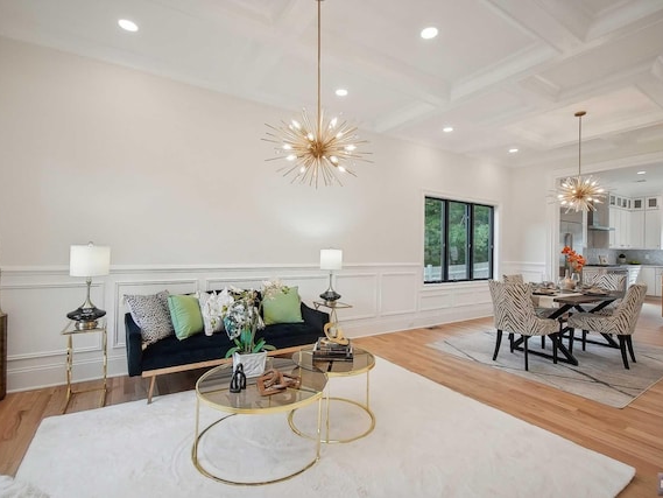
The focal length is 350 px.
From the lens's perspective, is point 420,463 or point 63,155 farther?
point 63,155

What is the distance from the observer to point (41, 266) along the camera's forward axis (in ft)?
10.8

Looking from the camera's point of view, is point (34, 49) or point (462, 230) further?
point (462, 230)

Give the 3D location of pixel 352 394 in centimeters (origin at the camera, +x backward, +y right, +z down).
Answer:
(-314, 19, 132)

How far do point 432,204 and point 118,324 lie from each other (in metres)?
5.19

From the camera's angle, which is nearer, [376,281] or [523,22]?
[523,22]

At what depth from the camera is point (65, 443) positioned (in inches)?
91.6

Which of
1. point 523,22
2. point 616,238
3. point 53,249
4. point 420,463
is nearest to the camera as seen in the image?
point 420,463

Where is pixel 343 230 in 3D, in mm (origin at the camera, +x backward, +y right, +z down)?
(-5138, 178, -279)

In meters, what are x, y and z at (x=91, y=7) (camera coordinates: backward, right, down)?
(-2.87, -1.95, -1.97)

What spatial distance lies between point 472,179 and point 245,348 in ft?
19.1

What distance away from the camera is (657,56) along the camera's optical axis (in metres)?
3.26

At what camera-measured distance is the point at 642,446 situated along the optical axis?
7.67ft

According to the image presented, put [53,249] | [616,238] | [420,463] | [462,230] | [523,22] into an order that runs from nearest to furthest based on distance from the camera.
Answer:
[420,463]
[523,22]
[53,249]
[462,230]
[616,238]

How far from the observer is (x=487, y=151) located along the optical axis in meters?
6.38

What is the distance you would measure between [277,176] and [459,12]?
104 inches

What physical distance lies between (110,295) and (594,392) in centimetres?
483

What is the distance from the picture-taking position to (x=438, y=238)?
6467 mm

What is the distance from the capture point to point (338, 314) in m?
5.09

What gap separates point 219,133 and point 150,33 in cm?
118

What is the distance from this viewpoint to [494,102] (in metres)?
4.40

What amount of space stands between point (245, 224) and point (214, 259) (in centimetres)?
56

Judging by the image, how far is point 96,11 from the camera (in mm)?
2902
